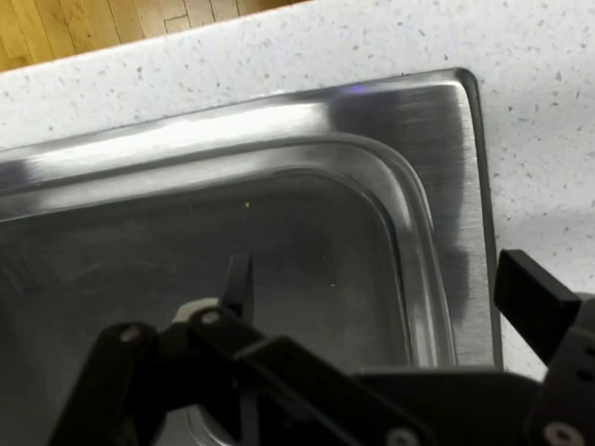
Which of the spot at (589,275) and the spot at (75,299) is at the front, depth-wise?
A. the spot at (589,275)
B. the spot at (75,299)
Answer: A.
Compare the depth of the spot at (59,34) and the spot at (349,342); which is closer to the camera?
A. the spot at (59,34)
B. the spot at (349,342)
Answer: B.
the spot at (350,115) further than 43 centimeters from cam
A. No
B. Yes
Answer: A.
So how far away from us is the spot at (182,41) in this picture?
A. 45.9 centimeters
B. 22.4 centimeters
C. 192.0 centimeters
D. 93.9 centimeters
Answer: B.
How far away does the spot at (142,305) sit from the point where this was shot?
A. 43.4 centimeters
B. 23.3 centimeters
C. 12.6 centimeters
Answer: A.
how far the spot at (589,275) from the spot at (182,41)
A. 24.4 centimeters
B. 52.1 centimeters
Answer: A.
